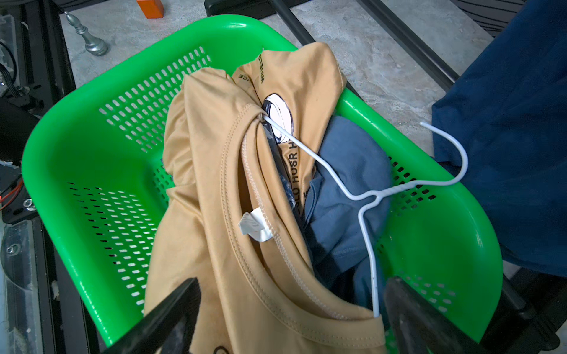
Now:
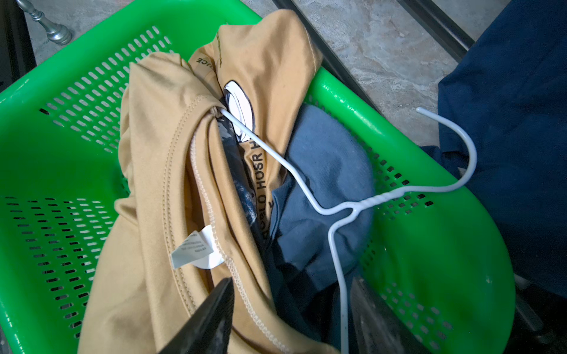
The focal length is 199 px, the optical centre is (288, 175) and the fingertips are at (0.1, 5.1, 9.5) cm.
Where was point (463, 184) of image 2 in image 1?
[458, 180]
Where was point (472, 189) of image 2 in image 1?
[465, 185]
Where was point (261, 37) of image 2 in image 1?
[301, 61]
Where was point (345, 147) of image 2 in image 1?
[368, 148]
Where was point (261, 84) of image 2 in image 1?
[299, 98]
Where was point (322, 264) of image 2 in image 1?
[346, 246]
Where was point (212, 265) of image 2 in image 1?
[263, 238]
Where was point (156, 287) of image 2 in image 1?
[219, 255]
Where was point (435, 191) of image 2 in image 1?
[438, 184]
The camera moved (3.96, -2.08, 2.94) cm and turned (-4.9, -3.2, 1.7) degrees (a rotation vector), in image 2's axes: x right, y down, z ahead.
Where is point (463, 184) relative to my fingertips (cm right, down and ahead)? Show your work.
In image 1: (458, 180)
Lens distortion: small
Corrected for the turn = (458, 180) rotated by (4.9, 3.2, -1.7) degrees = (479, 157)
Parallax in y = 157 - 184 = -27 px
Pixels from centre = 157 - 175 = -18 px
Depth = (focal length * move down - pixels from centre * move ahead) / parallax = (199 * (-2.08) - (-18) * 2.94) / (-27) = (-413.92 - (-52.92)) / (-27) = -361 / (-27) = 13.4 cm
Right of the camera = (x - centre x) * depth / focal length = (463 - 288) * 13.4 / 199 = 11.8 cm
Down from the camera = (y - centre y) * depth / focal length = (184 - 175) * 13.4 / 199 = 0.6 cm
Offset = (right, down, depth) - fingertips = (11.8, 0.6, 13.4) - (0.1, 5.1, 9.5) = (11.7, -4.5, 3.9) cm
Between the fingers? no
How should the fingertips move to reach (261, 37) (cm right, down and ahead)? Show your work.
In image 1: (301, 61)
Lens distortion: small
Corrected for the turn = (301, 61) rotated by (4.9, 3.2, -1.7) degrees = (309, 36)
Parallax in x = 309 - 261 = 48 px
Pixels from centre = 309 - 288 = 21 px
Depth = (focal length * move right - pixels from centre * move ahead) / parallax = (199 * 3.96 - 21 * 2.94) / 48 = (788.04 - 61.74) / 48 = 726.3 / 48 = 15.1 cm
Right of the camera ~ -2.1 cm
Down from the camera ~ -9.8 cm
Offset = (right, down, depth) - fingertips = (-2.1, -9.8, 15.1) - (0.1, 5.1, 9.5) = (-2.2, -14.9, 5.6) cm
Between the fingers? no
